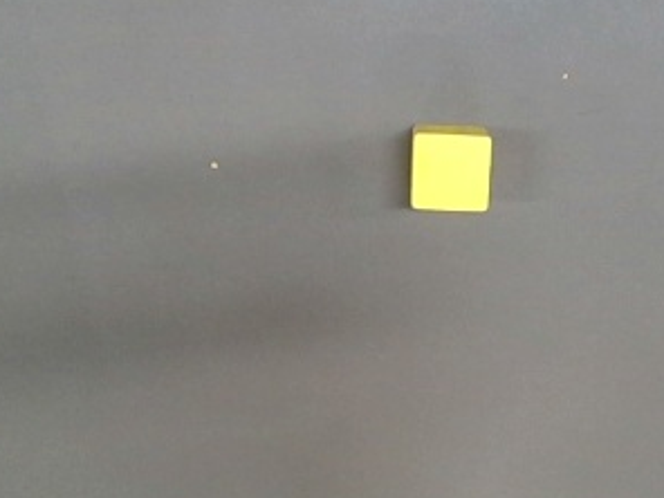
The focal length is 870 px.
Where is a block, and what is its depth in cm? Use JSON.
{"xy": [447, 176], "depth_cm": 55.4}
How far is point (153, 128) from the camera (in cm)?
59.6
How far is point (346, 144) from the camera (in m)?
0.598
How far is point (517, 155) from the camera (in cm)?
59.9
